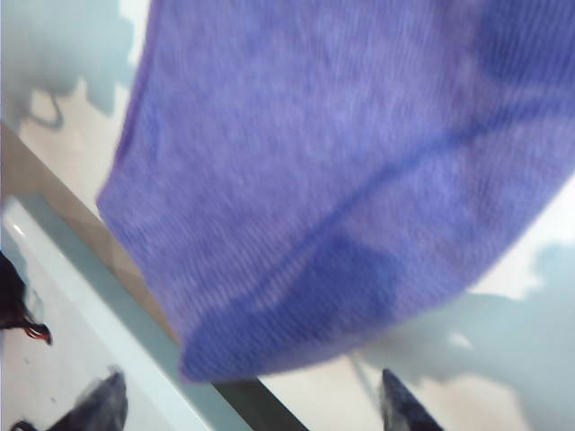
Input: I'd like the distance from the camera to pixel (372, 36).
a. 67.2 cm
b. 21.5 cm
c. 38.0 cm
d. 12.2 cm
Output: d
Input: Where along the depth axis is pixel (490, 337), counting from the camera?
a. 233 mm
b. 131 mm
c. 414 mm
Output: b
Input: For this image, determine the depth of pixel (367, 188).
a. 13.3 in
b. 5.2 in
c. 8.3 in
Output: b
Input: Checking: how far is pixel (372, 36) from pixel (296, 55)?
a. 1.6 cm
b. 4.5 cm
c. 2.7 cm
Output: c
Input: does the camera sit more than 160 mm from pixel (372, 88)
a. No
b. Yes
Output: a
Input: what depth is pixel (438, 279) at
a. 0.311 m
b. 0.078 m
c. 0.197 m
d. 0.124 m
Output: d
